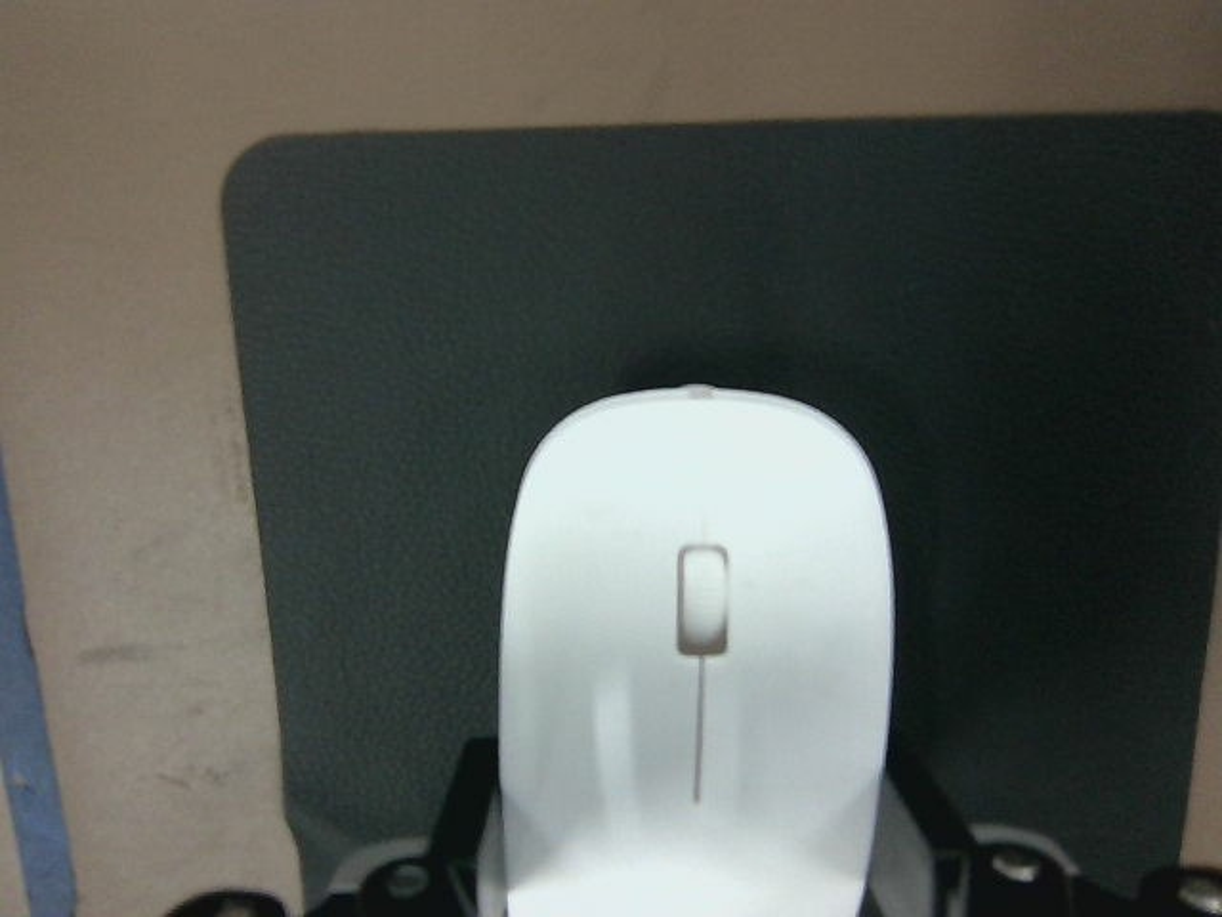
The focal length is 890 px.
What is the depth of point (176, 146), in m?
0.141
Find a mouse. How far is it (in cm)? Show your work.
Position in the image: (697, 629)
Edges: (501, 651), (890, 651)
Size in the image = 890 - 501 = 389 px
Actual size ~ 5.9 cm
Depth = focal length * actual size / size in the image = 890 * 5.9 / 389 = 13.5 cm
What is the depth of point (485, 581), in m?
0.155
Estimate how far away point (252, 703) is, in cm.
16.1
